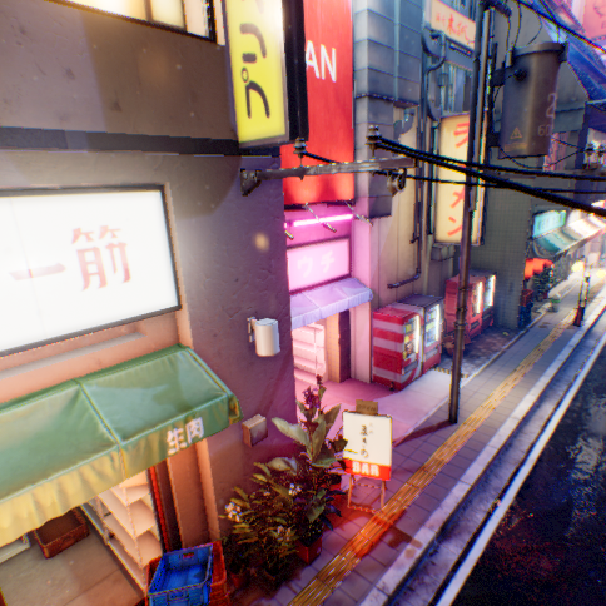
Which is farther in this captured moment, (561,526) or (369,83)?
(369,83)

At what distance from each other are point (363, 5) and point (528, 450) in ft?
31.5

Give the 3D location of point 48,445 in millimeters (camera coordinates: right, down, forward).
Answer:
(-2184, 1225, 3411)

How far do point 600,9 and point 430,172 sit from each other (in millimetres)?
26253

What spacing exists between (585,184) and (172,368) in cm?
1522

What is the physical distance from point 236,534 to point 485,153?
7541 mm

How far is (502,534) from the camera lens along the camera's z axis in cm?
632

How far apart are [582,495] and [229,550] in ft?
20.5

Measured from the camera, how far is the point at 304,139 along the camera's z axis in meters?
4.34

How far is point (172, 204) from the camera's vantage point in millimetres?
4260

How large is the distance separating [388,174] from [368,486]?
586 centimetres

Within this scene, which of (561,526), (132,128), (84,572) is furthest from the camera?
(561,526)

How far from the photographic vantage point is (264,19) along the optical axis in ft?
13.3

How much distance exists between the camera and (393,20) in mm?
8683

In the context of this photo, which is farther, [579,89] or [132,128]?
[579,89]

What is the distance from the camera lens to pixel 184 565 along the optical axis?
5.16 m

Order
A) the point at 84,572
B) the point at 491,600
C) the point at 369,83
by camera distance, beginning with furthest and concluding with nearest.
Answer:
the point at 369,83
the point at 84,572
the point at 491,600

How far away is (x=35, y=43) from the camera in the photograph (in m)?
3.24

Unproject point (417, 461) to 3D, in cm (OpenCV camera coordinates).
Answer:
(228, 316, 783)

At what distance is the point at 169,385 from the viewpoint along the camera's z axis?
4252 mm

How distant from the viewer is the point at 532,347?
12927 mm

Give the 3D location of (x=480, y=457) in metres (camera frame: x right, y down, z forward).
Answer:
(3.53, 3.09, 7.83)

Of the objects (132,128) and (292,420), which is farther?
(292,420)
